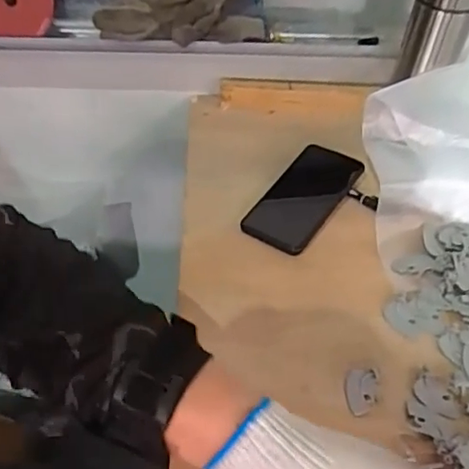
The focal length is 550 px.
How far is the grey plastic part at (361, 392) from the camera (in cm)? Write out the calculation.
Edges: (361, 367), (361, 416)
Real size ≈ 4.3 cm
Apparent size = 416 − 367 = 49 px
Depth = focal length × real size / apparent size = 550 × 4.3 / 49 = 48.3 cm
